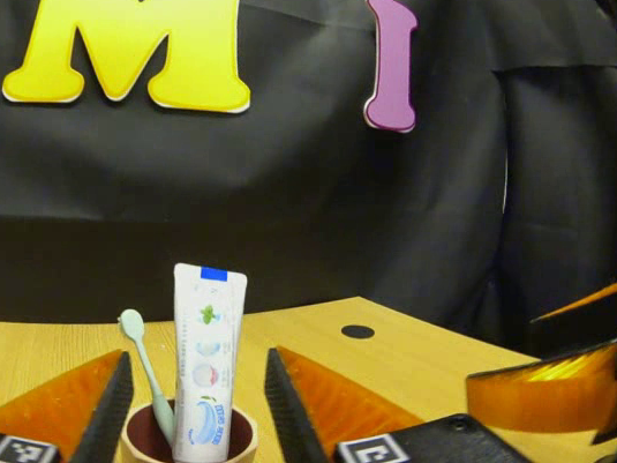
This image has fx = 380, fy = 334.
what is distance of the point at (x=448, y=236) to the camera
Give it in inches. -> 30.3 inches
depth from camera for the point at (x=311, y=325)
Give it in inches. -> 20.0 inches
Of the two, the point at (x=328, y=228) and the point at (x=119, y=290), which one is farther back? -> the point at (x=328, y=228)
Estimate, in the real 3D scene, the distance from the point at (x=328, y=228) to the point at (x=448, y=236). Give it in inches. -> 12.9 inches
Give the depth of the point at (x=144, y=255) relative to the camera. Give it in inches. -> 16.5 inches
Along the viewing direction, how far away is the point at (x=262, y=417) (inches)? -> 11.3 inches
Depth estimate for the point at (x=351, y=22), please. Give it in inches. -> 22.4 inches
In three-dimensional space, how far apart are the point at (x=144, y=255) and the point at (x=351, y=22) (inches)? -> 22.3 inches
